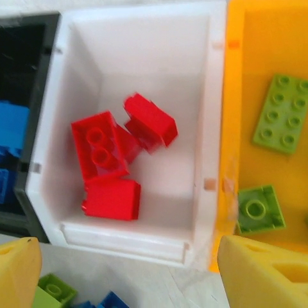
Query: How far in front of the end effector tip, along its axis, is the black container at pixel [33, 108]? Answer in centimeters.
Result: About 11.0cm.
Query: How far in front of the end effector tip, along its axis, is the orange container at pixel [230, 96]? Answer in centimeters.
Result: About 8.3cm.
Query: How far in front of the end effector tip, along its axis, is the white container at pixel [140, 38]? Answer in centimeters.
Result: About 15.2cm.
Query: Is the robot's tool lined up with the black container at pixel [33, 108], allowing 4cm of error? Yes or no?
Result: No.
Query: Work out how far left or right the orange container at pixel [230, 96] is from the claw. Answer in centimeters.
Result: Right by 6.2cm.
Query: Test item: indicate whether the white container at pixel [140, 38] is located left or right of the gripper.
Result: Right.
